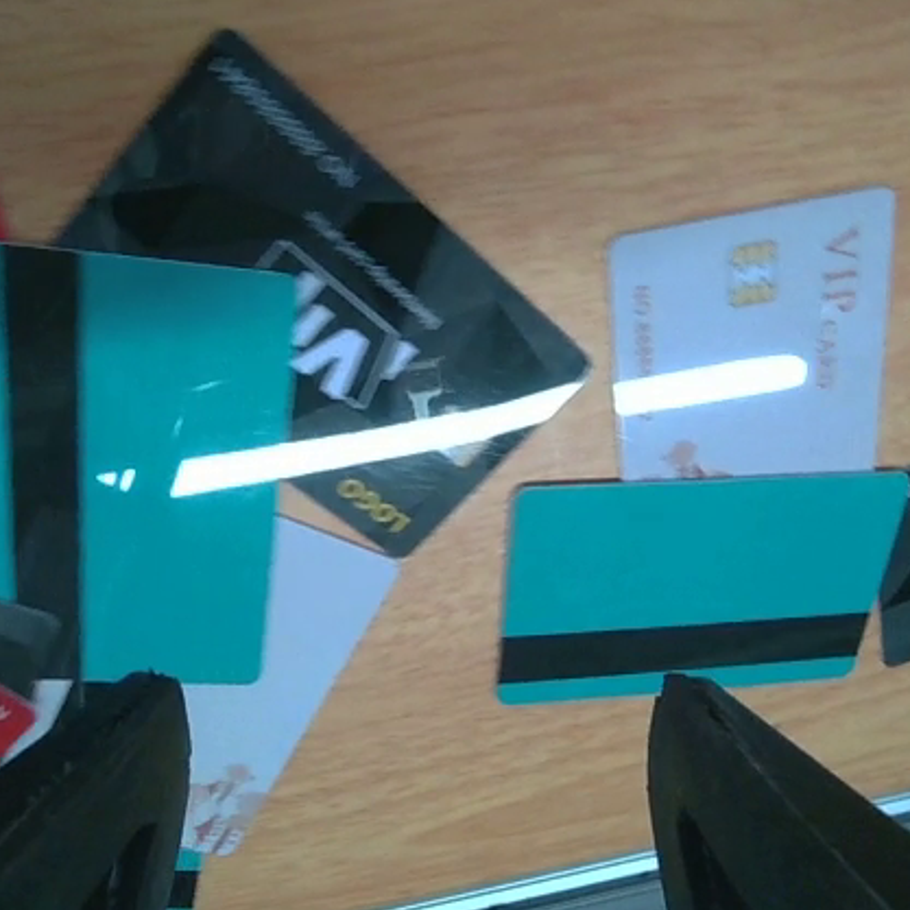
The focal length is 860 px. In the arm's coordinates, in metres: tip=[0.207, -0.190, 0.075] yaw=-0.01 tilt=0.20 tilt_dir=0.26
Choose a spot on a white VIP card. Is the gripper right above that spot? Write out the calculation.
White VIP card: pixel (747, 328)
Spot straight below the gripper: (351, 460)
Gap right in the image ≈ 0.074 m
Gap up in the image ≈ 0.022 m
Image right, in the arm's axes = (cos(yaw), sin(yaw)) = (cos(-0.01), sin(-0.01)) = (1.000, -0.010)
Image up, in the arm's axes = (-sin(yaw), cos(yaw)) = (0.010, 1.000)
Move = gap right · image right + gap up · image up = 0.074 · (1.000, -0.010) + 0.022 · (0.010, 1.000) = (0.074, 0.021) m
Goal = tip + move = (0.207, -0.190) + (0.074, 0.021) = (0.281, -0.169) m
Distance to move = √(0.074² + 0.021²) = 0.077 m
Lined up (within 0.02 m)? 0.077 ≥ 0.02, so no
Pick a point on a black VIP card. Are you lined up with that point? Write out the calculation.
Black VIP card: pixel (374, 372)
Spot straight below the gripper: (351, 460)
Gap right in the image ≈ 0.005 m
Gap up in the image ≈ 0.017 m
Image right, in the arm's axes = (cos(yaw), sin(yaw)) = (cos(-0.01), sin(-0.01)) = (1.000, -0.010)
Image up, in the arm's axes = (-sin(yaw), cos(yaw)) = (0.010, 1.000)
Move = gap right · image right + gap up · image up = 0.005 · (1.000, -0.010) + 0.017 · (0.010, 1.000) = (0.005, 0.017) m
Goal = tip + move = (0.207, -0.190) + (0.005, 0.017) = (0.212, -0.173) m
Distance to move = √(0.005² + 0.017²) = 0.018 m
Lined up (within 0.02 m)? 0.018 < 0.02, so yes
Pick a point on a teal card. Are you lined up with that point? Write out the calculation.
Teal card: pixel (125, 461)
Spot straight below the gripper: (351, 460)
Gap right in the image ≈ -0.040 m
Gap up in the image ≈ 0.003 m
Image right, in the arm's axes = (cos(yaw), sin(yaw)) = (cos(-0.01), sin(-0.01)) = (1.000, -0.010)
Image up, in the arm's axes = (-sin(yaw), cos(yaw)) = (0.010, 1.000)
Move = gap right · image right + gap up · image up = -0.040 · (1.000, -0.010) + 0.003 · (0.010, 1.000) = (-0.040, 0.003) m
Goal = tip + move = (0.207, -0.190) + (-0.040, 0.003) = (0.167, -0.187) m
Distance to move = √((-0.040)² + 0.003²) = 0.040 m
Lined up (within 0.02 m)? 0.040 ≥ 0.02, so no
